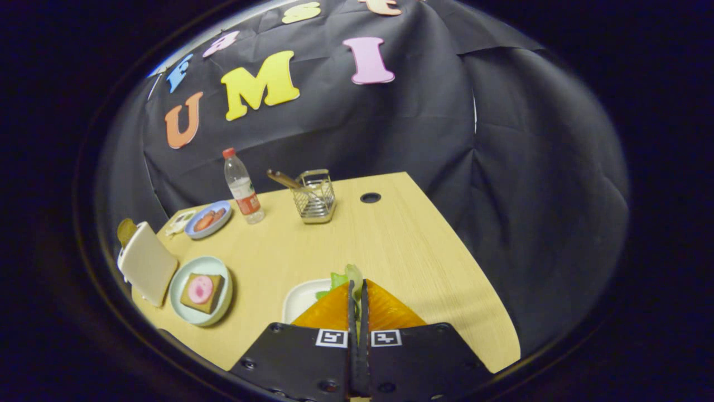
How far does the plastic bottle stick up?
approx. 22.7 cm
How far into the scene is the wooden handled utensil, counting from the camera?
approx. 29.6 cm
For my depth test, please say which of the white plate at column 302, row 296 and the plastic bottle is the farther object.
the plastic bottle
